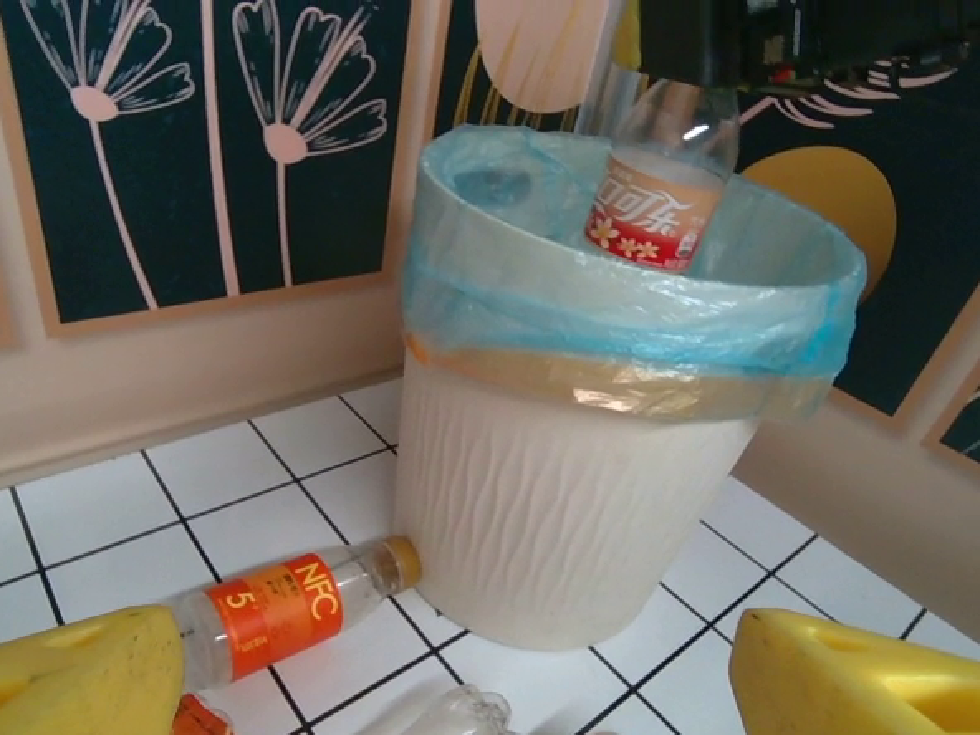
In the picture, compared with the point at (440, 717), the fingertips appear higher.
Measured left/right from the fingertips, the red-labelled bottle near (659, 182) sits 10.1 cm to the right.
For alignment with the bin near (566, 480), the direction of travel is right.
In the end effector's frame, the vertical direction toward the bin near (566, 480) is down.
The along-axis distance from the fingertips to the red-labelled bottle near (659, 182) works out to 26.6 cm.
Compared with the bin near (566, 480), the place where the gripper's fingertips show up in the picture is lower.
